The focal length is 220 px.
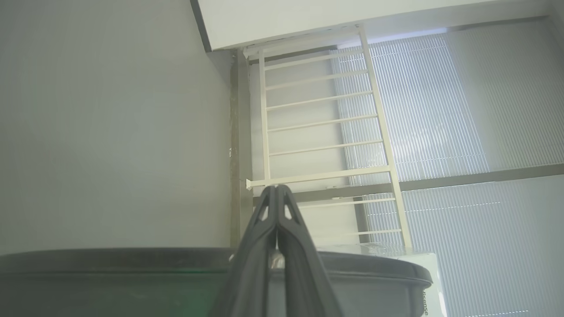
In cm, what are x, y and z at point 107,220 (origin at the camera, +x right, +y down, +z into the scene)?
(-43.6, 16.8, 51.9)

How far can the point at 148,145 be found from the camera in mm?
671

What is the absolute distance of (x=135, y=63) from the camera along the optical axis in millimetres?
668

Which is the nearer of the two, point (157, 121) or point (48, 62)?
point (48, 62)

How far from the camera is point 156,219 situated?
0.67 meters

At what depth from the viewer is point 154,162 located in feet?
2.25

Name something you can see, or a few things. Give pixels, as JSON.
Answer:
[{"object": "white railing", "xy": [322, 119]}]

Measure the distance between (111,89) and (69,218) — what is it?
0.35m

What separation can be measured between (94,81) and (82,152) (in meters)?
0.19

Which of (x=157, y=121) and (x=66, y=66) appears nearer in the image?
(x=66, y=66)

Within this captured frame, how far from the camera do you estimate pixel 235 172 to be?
1.13 meters

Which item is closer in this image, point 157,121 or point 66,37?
point 66,37

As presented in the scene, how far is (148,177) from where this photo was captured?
0.65m

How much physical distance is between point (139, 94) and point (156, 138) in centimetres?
14.7

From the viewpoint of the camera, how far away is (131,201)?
0.59 metres

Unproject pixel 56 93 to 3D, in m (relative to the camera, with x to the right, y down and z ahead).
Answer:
(-0.496, -0.133, 0.441)

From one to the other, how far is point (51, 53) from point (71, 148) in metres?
0.22

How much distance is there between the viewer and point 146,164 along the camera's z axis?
2.148 feet
